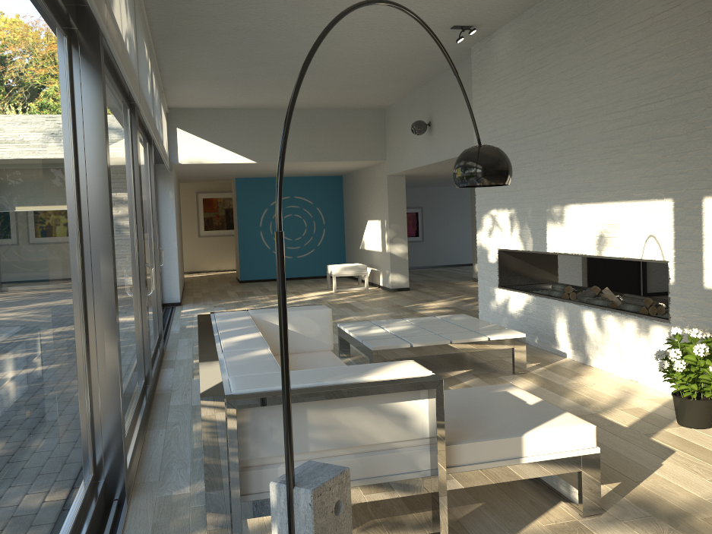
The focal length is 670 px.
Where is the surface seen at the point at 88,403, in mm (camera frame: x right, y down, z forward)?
(-1169, 597, 2973)

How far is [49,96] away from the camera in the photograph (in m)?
2.48

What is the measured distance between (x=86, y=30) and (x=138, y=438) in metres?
2.16

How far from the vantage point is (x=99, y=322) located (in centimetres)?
301

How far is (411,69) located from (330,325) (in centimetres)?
477

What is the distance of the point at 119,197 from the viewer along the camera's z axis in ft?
12.5

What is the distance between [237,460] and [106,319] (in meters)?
1.10

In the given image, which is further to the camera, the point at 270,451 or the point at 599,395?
the point at 599,395

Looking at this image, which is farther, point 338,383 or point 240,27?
point 240,27

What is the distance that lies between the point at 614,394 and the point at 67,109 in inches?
146

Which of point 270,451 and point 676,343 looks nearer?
point 270,451

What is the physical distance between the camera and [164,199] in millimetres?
10399

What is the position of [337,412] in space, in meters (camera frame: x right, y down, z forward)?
(-0.07, 0.53, 2.45)

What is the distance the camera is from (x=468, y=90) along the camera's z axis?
7.75 meters

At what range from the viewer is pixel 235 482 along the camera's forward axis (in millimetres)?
2292

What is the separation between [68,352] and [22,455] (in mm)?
771

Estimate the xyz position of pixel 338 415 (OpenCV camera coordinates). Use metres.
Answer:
(-0.06, 0.54, 2.45)

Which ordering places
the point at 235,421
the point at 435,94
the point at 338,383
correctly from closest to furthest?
the point at 235,421, the point at 338,383, the point at 435,94

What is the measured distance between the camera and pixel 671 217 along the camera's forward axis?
14.2 feet

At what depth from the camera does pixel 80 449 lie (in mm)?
2747

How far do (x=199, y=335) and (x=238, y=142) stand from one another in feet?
24.3

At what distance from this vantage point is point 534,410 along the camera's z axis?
2.94 metres

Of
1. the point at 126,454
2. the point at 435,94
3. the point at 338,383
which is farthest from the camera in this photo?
the point at 435,94
